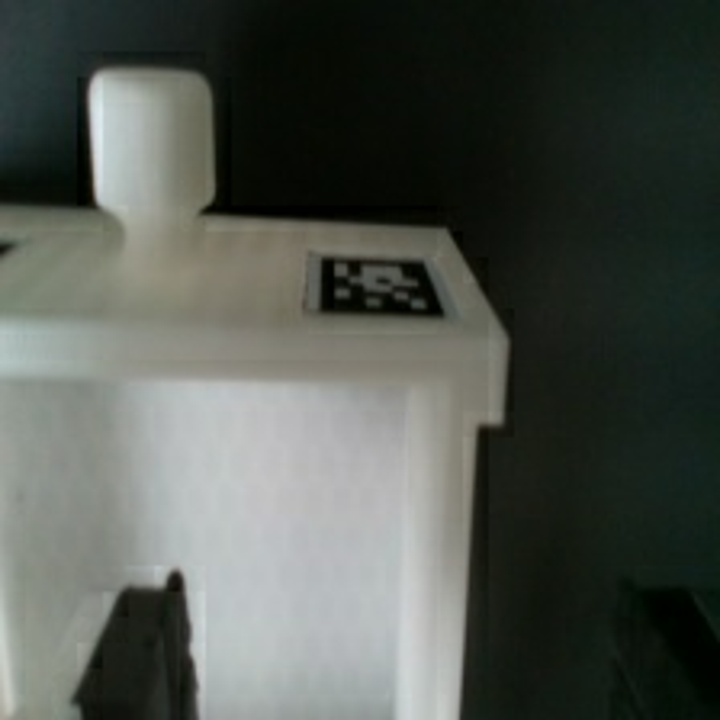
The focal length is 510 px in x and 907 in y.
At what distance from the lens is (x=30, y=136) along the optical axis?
0.350ft

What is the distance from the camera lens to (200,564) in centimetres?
12.5

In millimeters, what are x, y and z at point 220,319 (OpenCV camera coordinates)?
(-21, -3, 73)

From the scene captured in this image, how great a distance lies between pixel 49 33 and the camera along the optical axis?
0.103 metres

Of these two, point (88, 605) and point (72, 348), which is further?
point (88, 605)

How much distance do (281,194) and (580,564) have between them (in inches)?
3.67

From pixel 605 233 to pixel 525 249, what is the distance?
0.019 m

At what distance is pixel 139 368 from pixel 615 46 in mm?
102

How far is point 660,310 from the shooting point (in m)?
0.122

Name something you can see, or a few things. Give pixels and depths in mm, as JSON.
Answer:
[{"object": "tray", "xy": [258, 483], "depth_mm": 122}, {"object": "tag", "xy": [377, 284], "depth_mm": 89}]

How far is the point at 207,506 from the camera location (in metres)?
0.123

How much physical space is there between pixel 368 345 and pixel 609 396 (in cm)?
7.9

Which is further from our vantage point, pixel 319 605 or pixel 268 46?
pixel 319 605

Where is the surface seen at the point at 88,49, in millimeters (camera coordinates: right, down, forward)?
(-57, -35, 104)

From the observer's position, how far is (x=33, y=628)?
0.127m

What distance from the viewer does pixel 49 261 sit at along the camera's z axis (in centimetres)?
8.5

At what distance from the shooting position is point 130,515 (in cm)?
12.2

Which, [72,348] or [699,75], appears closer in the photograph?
[72,348]
